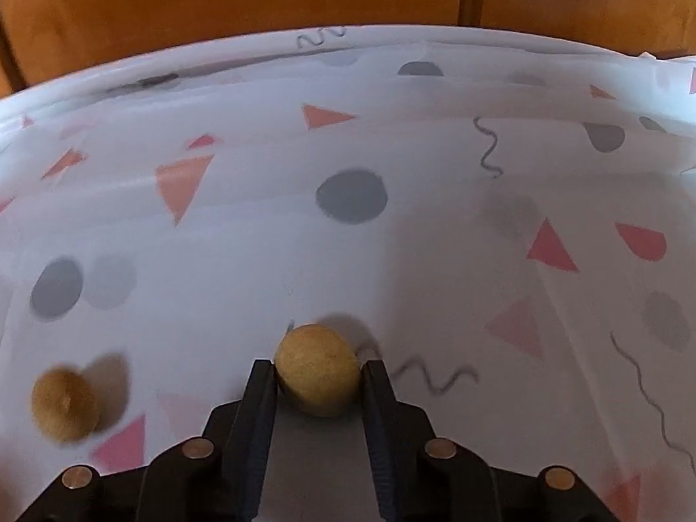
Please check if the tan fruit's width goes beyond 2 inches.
No.

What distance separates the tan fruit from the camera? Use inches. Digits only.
4.3

